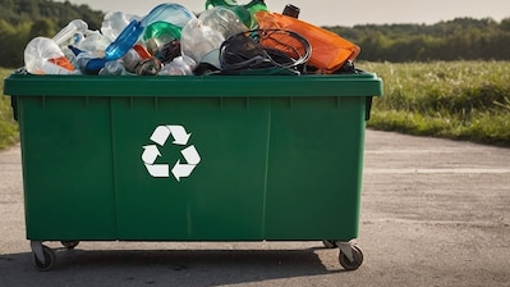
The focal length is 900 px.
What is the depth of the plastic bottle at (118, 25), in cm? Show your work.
Endpoints: (105, 37), (134, 13)
Physical size ≈ 21.4 cm
Size in pixels = √((134 - 105)² + (37 - 13)²) = 38 px
Distance from the camera = focal length · physical size / size in pixels = 900 · 21.4 / 38 = 506.8 cm
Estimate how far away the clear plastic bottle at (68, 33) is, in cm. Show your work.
Endpoints: (59, 45), (85, 22)
Physical size ≈ 20.2 cm
Size in pixels = √((85 - 59)² + (45 - 22)²) = 35 px
Distance from the camera = focal length · physical size / size in pixels = 900 · 20.2 / 35 = 519.4 cm
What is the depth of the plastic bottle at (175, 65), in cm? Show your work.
Endpoints: (161, 67), (196, 67)
Physical size ≈ 17.6 cm
Size in pixels = 196 - 161 = 35 px
Distance from the camera = focal length · physical size / size in pixels = 900 · 17.6 / 35 = 452.6 cm
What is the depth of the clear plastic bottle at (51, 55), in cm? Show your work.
Endpoints: (24, 65), (73, 65)
Physical size ≈ 26.0 cm
Size in pixels = 73 - 24 = 49 px
Distance from the camera = focal length · physical size / size in pixels = 900 · 26.0 / 49 = 477.6 cm
